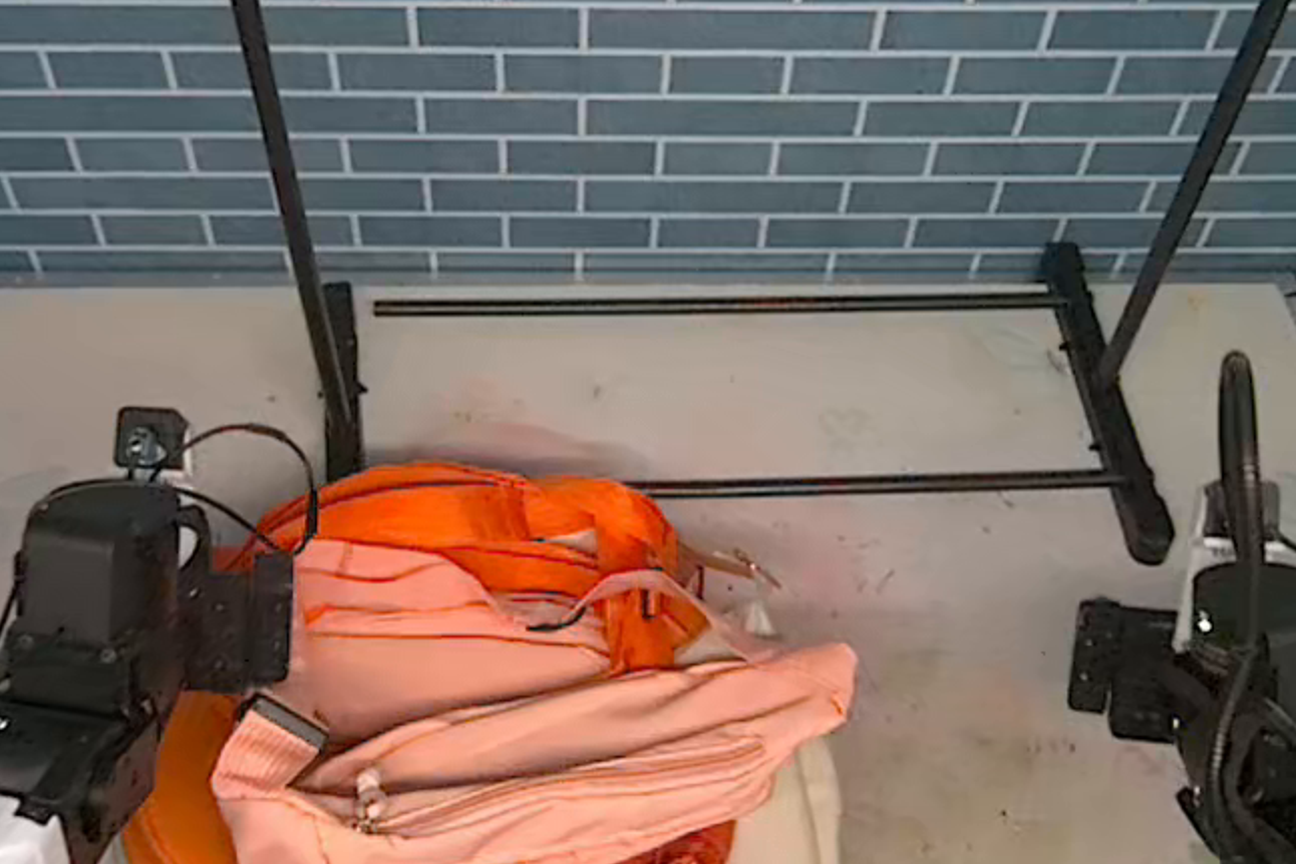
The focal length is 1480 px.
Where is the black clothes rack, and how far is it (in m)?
(1096, 371), 1.144 m
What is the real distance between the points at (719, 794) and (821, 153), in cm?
61.0
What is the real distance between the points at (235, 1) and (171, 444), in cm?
25.6
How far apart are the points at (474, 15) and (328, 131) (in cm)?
15.7
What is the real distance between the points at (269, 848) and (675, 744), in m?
0.208
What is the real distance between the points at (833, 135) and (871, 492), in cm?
28.4
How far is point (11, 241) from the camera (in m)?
1.243
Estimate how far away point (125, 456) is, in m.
0.721
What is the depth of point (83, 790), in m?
0.580
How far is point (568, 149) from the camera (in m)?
1.166
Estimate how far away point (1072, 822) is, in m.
0.937
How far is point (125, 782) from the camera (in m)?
0.609
